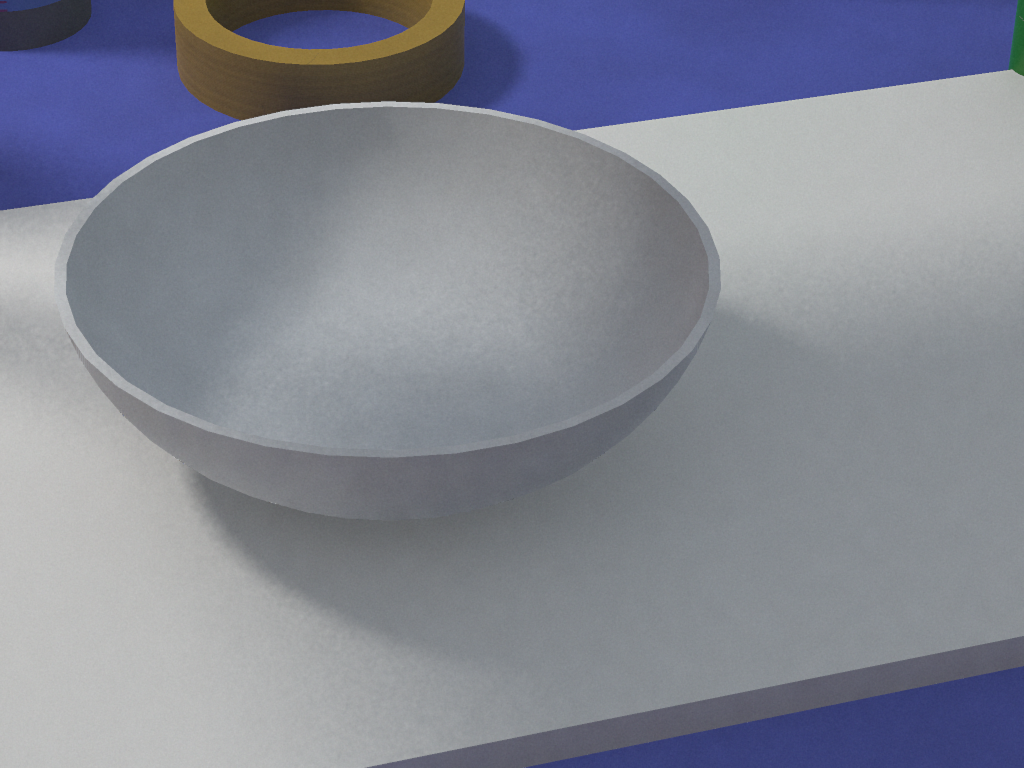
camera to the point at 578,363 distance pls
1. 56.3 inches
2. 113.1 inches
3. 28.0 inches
3
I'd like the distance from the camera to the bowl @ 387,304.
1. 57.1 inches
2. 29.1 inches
2
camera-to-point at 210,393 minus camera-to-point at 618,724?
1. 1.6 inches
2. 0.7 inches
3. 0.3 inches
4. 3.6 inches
4
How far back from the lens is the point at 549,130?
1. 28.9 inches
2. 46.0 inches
1
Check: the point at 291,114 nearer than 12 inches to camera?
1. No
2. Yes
1
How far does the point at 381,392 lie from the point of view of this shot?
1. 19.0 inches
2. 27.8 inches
2
